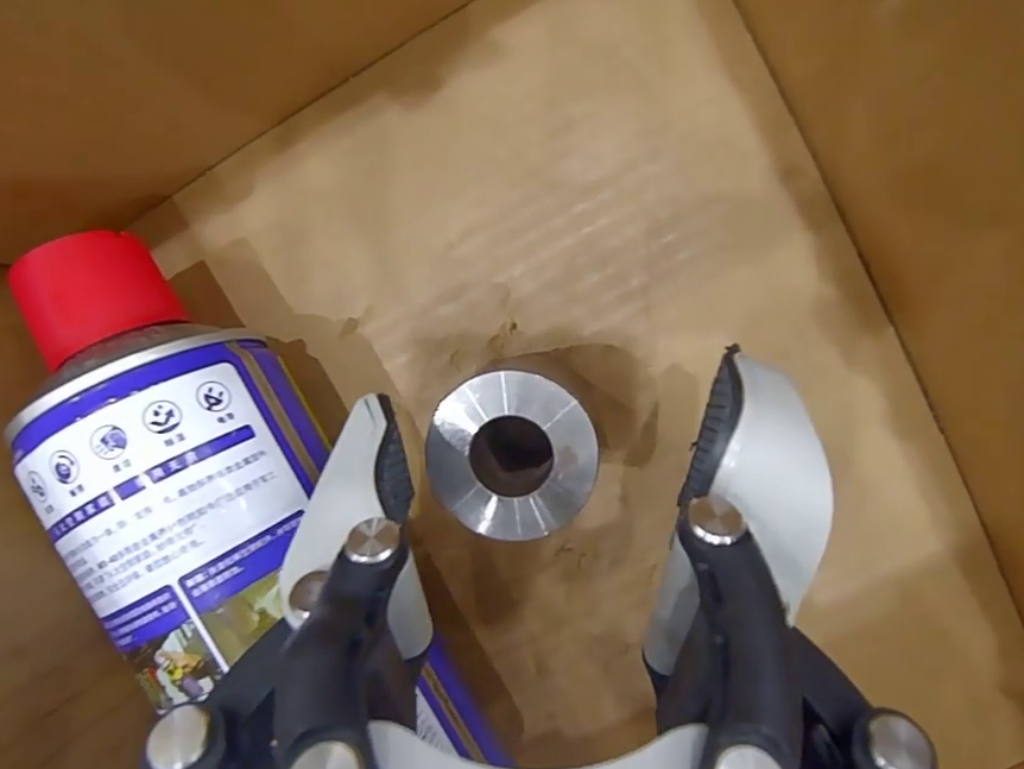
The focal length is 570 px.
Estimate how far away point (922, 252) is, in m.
0.130
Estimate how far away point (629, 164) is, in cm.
16.0
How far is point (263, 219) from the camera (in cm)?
16.9
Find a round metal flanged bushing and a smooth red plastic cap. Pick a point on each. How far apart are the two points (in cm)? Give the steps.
Round metal flanged bushing: pixel (511, 451), depth: about 12.8 cm
Smooth red plastic cap: pixel (83, 289), depth: about 12.8 cm
Offset in the image plane: about 10.6 cm
Depth offset = 12.8 - 12.8 = 0.0 cm
Distance = sqrt(offset in the image plane^2 + depth offset^2) = sqrt(10.6^2 + 0.0^2) = 10.6 cm
